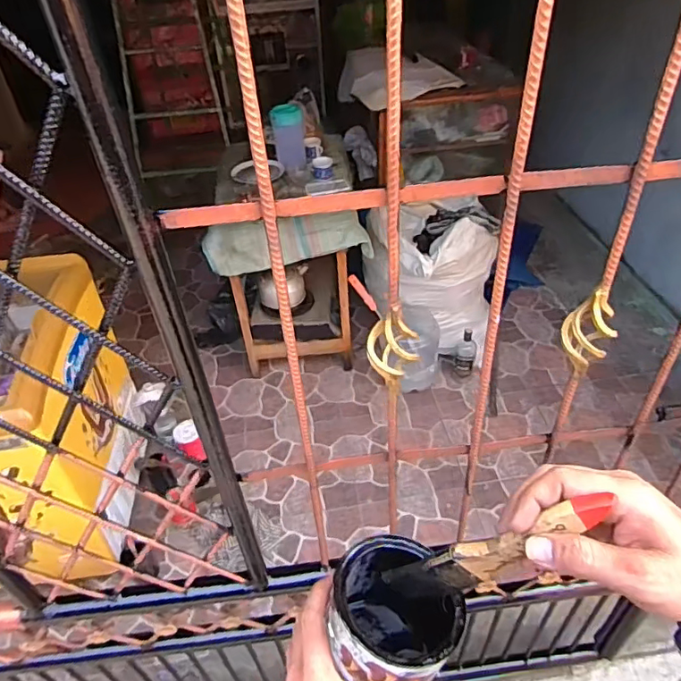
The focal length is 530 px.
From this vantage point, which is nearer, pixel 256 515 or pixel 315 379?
pixel 256 515

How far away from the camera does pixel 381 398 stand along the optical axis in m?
2.20

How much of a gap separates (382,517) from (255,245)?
1.07 meters

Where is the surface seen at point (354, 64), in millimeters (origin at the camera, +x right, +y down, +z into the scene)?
(68, -1349, 2607)

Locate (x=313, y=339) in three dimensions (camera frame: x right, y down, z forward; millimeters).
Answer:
(-117, -6, 2287)

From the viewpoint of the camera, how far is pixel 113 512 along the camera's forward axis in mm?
1686

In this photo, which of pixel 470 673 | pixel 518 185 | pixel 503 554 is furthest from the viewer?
pixel 470 673

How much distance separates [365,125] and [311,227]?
0.94m

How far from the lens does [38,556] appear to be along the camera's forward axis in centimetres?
88.1

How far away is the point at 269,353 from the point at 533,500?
6.715 feet

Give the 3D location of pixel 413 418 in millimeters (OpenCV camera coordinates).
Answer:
(299, 321, 2188)

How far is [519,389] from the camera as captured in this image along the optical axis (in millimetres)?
2304

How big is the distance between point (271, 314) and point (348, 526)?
897mm

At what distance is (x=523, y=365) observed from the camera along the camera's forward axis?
2.38 m

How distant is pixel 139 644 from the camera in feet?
3.57

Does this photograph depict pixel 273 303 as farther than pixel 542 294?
No

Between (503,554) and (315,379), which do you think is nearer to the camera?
(503,554)

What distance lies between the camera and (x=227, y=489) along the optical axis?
0.75m

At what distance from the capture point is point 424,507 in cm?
192.8

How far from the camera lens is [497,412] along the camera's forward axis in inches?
86.51

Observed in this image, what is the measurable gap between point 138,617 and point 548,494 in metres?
1.00

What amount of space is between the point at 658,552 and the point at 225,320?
228.5 cm

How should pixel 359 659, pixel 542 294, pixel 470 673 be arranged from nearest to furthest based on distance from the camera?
pixel 359 659
pixel 470 673
pixel 542 294
